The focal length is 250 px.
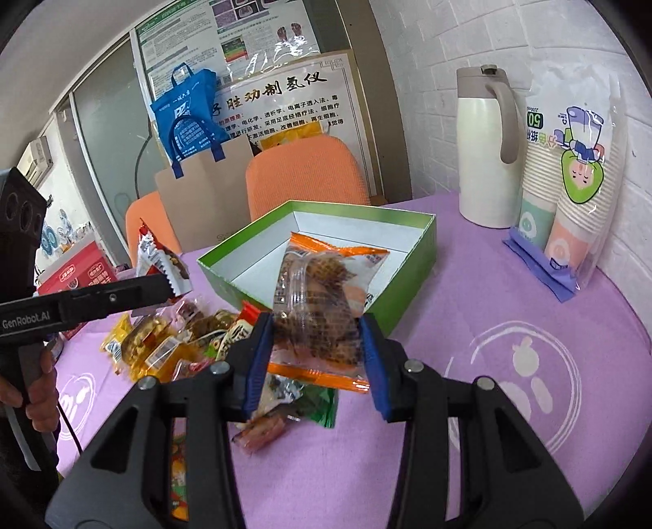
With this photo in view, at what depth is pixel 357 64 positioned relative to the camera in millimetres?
782

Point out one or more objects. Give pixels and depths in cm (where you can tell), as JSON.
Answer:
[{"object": "green box", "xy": [412, 285], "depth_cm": 25.7}, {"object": "clear orange-edged cookie bag", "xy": [322, 301]}, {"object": "purple table", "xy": [509, 309], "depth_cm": 20.9}]

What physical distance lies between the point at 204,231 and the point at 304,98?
67.5 centimetres

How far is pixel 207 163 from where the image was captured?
801mm

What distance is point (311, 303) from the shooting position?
0.346 feet

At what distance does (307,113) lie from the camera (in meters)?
0.92

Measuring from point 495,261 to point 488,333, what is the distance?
12.4cm

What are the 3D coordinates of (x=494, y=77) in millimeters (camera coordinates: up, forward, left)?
(248, 211, -249)

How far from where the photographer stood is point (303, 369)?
0.361ft

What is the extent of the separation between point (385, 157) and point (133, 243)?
4.098 feet

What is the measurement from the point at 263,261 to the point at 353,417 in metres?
0.31

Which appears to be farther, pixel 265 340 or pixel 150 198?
pixel 150 198

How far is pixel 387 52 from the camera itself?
72.1cm

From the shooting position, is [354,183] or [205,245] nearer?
[354,183]

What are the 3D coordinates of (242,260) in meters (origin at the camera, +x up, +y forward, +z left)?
(-0.007, 0.416, 0.123)

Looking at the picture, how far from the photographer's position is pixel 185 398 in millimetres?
61

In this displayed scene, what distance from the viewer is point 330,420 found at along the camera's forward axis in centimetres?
17.9

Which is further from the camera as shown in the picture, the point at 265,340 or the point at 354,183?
the point at 354,183
